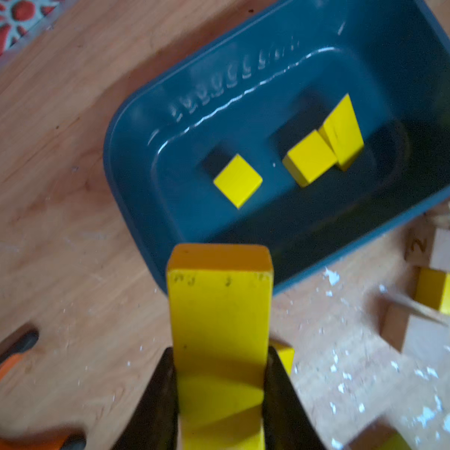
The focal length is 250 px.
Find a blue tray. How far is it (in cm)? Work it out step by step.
Pixel: (438, 74)
Endpoints: (231, 31), (353, 251)
Span in pixels = √((353 − 231)² + (251 − 31)²) = 252 px
Real span ≈ 16.5 cm
Distance = focal length × real span ÷ span in pixels = 250 × 16.5 ÷ 252 = 16.4 cm
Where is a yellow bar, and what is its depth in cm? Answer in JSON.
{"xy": [220, 307], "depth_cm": 6.9}
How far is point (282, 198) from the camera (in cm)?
23.0
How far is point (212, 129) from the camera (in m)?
0.237
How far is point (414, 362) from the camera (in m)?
0.219
